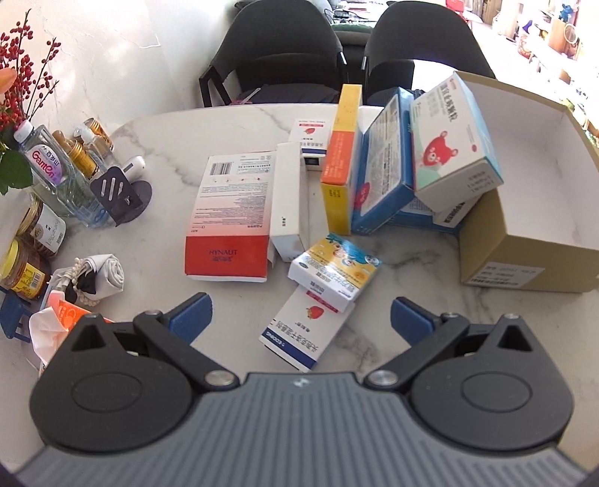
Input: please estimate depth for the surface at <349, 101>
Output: Roughly 32.0 cm.
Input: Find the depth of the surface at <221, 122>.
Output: Its depth is about 48.2 cm.
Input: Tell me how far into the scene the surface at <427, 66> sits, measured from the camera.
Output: The depth is 101.5 cm.
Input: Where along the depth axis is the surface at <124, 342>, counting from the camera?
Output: Close to 8.0 cm.
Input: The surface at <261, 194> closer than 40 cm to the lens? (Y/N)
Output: Y.
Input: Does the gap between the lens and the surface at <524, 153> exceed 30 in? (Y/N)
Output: N.
